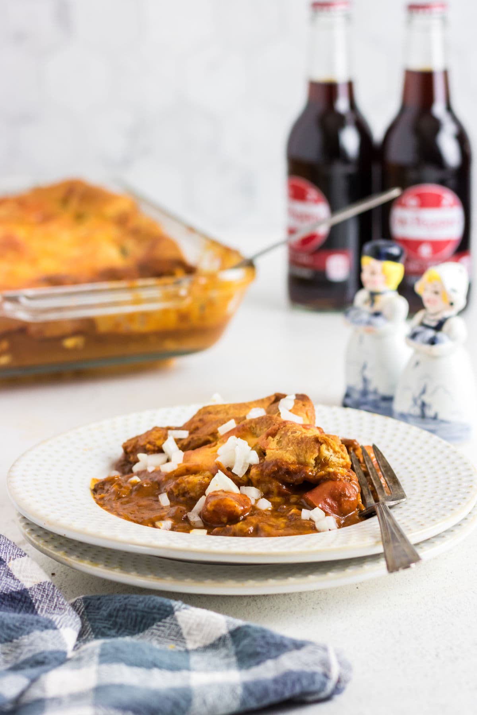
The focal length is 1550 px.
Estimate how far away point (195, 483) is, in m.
0.881
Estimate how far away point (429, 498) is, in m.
0.875
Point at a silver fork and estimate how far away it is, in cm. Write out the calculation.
Location: (381, 506)
Edges: (361, 445), (404, 568)
Apparent size = sqrt((404 - 361)^2 + (568 - 445)^2) = 130 px
Actual size: about 7.0 cm
Distance from the camera = focal length * actual size / apparent size = 1550 * 7.0 / 130 = 83.5 cm
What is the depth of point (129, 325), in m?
1.181
